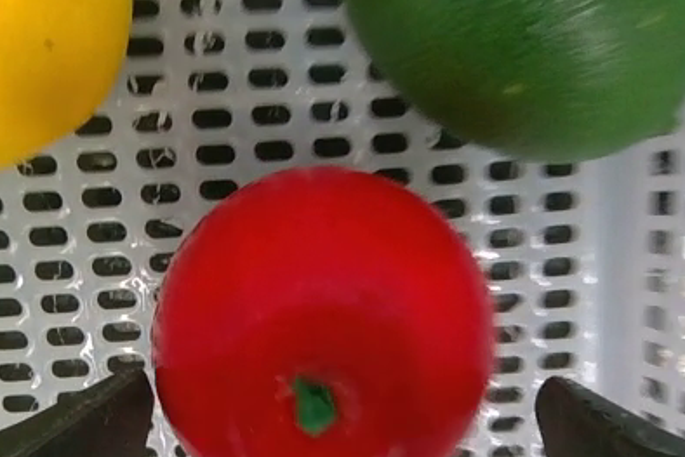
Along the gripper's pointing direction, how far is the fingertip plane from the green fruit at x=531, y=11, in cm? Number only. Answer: 3.6
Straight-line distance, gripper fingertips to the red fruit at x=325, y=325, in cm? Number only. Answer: 3.0
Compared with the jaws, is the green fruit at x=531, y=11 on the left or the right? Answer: right
